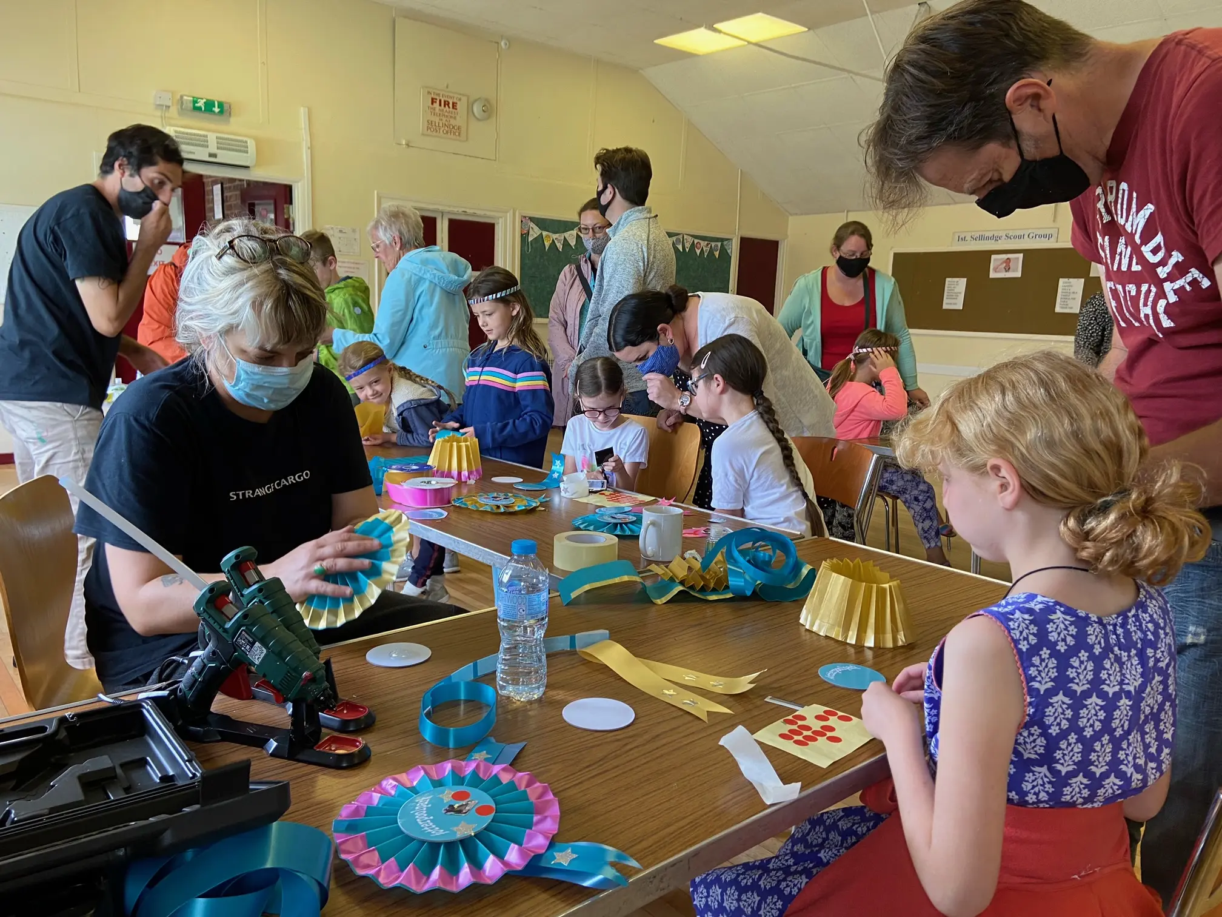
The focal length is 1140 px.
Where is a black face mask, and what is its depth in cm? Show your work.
Location: (1036, 181)
Opposite edges: (979, 207), (1077, 164)
Size in pixels = sqrt((1077 - 979)**2 + (207 - 164)**2) = 107 px
Real size ~ 14.3 cm
Depth = focal length * real size / size in pixels = 1140 * 14.3 / 107 = 152.4 cm
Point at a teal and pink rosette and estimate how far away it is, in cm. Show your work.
Location: (447, 825)
Opposite edges: (335, 840), (557, 811)
Size in pixels = sqrt((557 - 335)**2 + (840 - 811)**2) = 224 px
Real size ~ 21.3 cm
Depth = focal length * real size / size in pixels = 1140 * 21.3 / 224 = 108.4 cm
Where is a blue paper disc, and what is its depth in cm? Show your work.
Location: (446, 813)
Opposite edges: (399, 820), (495, 806)
Size in pixels = sqrt((495 - 399)**2 + (820 - 806)**2) = 97 px
Real size ~ 9.4 cm
Depth = focal length * real size / size in pixels = 1140 * 9.4 / 97 = 110.5 cm
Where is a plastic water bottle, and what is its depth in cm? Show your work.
Location: (522, 624)
Opposite edges: (520, 700), (523, 540)
Size in pixels = sqrt((523 - 520)**2 + (700 - 540)**2) = 160 px
Real size ~ 20.5 cm
Depth = focal length * real size / size in pixels = 1140 * 20.5 / 160 = 146.1 cm
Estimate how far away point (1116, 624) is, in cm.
122.0
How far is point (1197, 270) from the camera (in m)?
1.429
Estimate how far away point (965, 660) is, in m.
1.159
